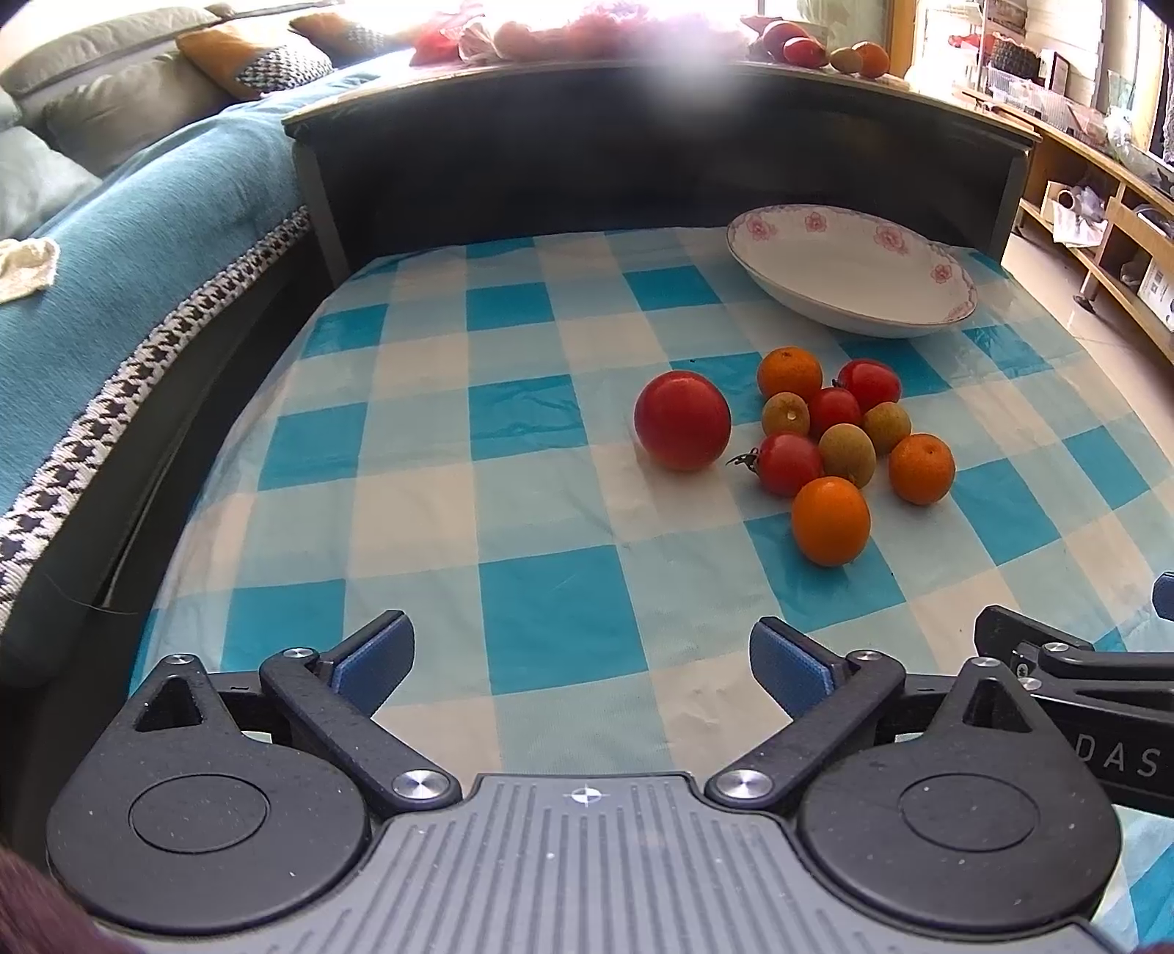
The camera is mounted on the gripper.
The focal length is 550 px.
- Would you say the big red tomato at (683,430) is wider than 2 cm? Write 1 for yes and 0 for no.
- 1
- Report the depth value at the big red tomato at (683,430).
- 22.5 cm
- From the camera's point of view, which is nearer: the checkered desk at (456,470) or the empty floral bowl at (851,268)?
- the checkered desk
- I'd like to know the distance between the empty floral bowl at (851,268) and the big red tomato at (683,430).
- 24.9 cm
